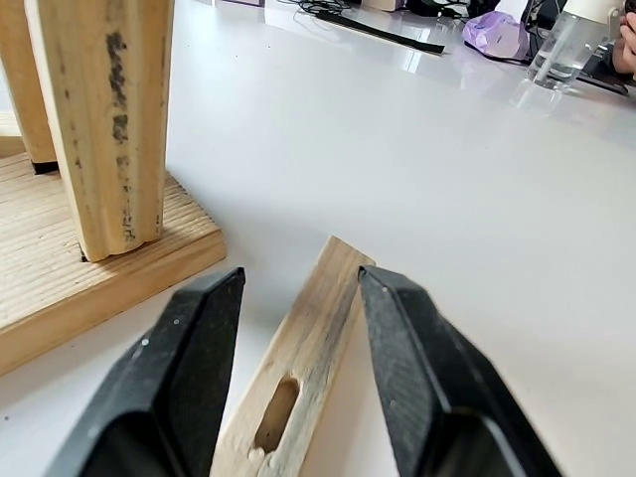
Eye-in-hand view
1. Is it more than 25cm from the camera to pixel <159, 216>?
no
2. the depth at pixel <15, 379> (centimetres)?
12.4cm
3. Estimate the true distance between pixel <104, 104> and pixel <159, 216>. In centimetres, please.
5.7cm
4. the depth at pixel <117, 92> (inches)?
4.1in
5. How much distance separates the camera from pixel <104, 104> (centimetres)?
10.4cm
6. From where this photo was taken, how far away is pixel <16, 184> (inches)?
6.7in
